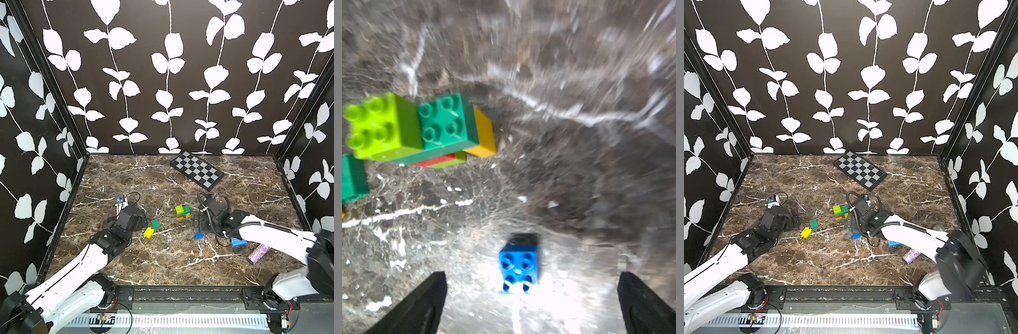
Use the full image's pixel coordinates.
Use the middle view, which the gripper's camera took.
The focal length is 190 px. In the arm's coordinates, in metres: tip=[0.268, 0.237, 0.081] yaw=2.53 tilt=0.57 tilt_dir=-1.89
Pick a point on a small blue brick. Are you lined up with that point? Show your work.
Small blue brick: pixel (519, 265)
Where the gripper would land: (547, 238)
Gap right in the image ≈ -0.021 m
Gap up in the image ≈ -0.016 m
Image right, in the arm's axes = (cos(yaw), sin(yaw)) = (cos(2.53), sin(2.53)) = (-0.819, 0.574)
Image up, in the arm's axes = (-sin(yaw), cos(yaw)) = (-0.574, -0.819)
Move = gap right * image right + gap up * image up = -0.021 * (-0.819, 0.574) + (-0.016) * (-0.574, -0.819) = (0.026, 0.001) m
Goal = tip + move = (0.268, 0.237) + (0.026, 0.001) = (0.294, 0.238) m
Length of the move = sqrt(0.026^2 + 0.001^2) = 0.026 m
Lined up (within 0.02 m)? 0.026 >= 0.02, so no
